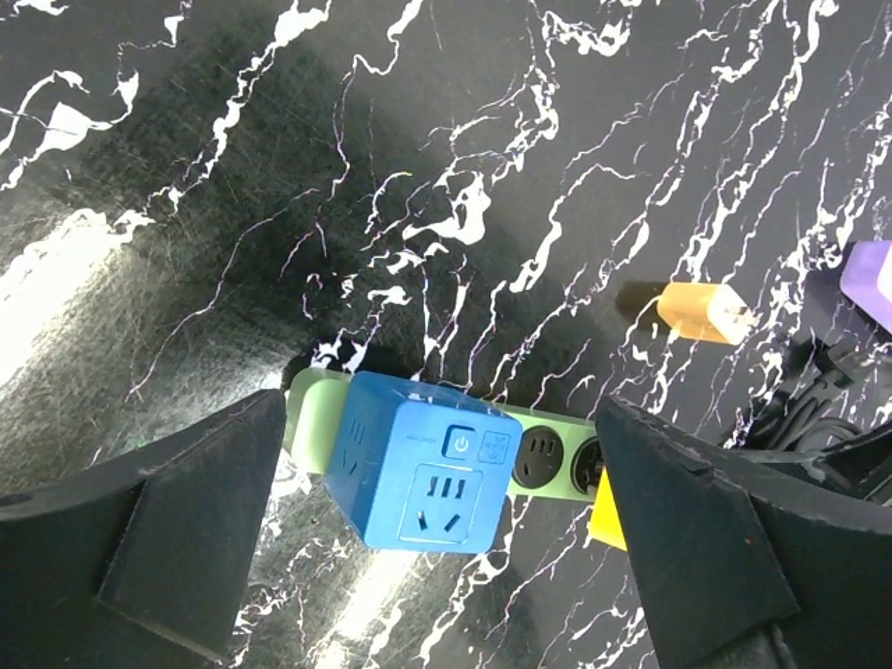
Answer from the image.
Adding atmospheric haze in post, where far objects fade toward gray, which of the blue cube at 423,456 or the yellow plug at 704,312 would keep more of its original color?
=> the blue cube
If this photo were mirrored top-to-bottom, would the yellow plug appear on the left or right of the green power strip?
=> right
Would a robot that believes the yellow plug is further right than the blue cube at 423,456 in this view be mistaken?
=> no
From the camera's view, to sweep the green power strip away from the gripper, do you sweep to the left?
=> yes
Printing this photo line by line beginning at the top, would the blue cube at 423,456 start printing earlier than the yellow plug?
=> no
